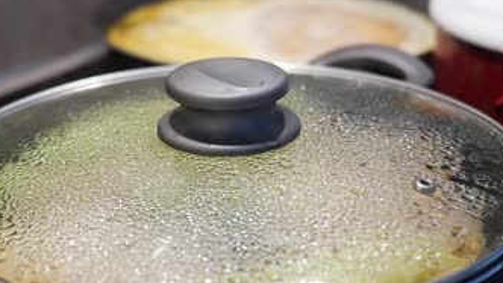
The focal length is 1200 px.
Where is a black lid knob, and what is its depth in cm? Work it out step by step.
Location: (228, 108)
Opposite edges: (161, 118), (296, 115)
Apparent size = √((296 - 161)² + (118 - 115)²) = 135 px
True size ≈ 6.1 cm
Distance from the camera = focal length · true size / apparent size = 1200 · 6.1 / 135 = 54.2 cm
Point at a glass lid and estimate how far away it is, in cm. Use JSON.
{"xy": [224, 209], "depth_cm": 51.0}
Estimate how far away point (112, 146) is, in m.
0.56
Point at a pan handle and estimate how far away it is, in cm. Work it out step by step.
Location: (379, 62)
Opposite edges: (311, 61), (434, 74)
Apparent size = √((434 - 311)² + (74 - 61)²) = 124 px
True size ≈ 7.1 cm
Distance from the camera = focal length · true size / apparent size = 1200 · 7.1 / 124 = 68.7 cm
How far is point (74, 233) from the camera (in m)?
0.50
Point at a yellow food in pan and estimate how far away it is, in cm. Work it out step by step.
Location: (265, 26)
Opposite edges: (108, 32), (429, 23)
Apparent size = √((429 - 108)² + (32 - 23)²) = 321 px
True size ≈ 24.5 cm
Distance from the camera = focal length · true size / apparent size = 1200 · 24.5 / 321 = 91.6 cm
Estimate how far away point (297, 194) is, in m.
0.52
